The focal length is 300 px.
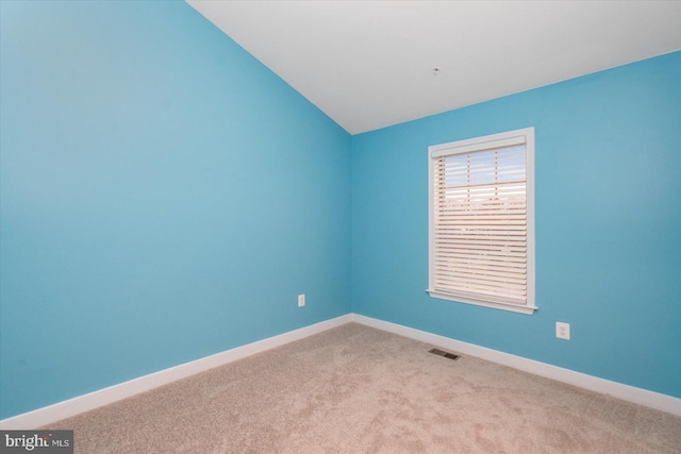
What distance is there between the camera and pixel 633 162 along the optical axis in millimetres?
2055

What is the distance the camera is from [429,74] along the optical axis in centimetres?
256

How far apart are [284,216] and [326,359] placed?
4.73ft

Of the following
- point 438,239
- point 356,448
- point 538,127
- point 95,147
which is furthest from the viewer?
point 438,239

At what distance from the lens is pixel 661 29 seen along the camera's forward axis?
182 cm

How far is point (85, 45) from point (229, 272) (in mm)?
1863

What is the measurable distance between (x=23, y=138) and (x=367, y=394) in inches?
105

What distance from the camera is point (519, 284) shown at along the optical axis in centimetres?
253

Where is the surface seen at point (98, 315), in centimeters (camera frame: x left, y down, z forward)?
(160, 58, 196)

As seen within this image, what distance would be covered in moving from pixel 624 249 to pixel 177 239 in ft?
10.8

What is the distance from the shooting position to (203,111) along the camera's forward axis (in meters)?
2.48

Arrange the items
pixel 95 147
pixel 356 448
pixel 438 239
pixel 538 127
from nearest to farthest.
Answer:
pixel 356 448
pixel 95 147
pixel 538 127
pixel 438 239

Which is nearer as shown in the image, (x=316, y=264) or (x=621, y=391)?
(x=621, y=391)

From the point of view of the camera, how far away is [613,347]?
6.91ft

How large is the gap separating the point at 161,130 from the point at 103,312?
1347 millimetres

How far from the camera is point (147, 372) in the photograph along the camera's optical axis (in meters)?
2.15

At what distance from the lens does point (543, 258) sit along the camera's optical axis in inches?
94.6

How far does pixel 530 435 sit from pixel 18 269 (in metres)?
3.06

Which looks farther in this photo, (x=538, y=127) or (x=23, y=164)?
(x=538, y=127)

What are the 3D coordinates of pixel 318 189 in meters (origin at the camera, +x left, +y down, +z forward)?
(0.25, -0.43, 3.42)

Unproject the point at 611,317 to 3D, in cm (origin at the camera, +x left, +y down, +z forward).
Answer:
(-194, 65, 212)

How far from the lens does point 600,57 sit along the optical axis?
6.82ft
